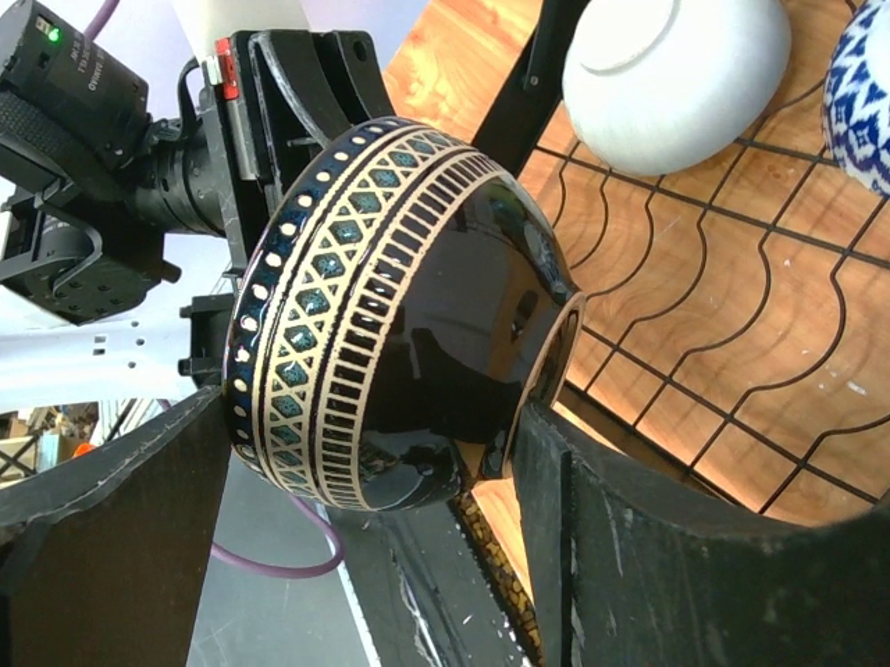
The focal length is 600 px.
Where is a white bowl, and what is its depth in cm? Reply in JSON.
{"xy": [676, 63], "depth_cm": 29.1}
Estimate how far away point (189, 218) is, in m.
0.270
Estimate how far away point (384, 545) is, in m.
0.465
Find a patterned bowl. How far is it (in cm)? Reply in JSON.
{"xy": [406, 313], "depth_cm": 12.4}
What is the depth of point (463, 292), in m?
0.129
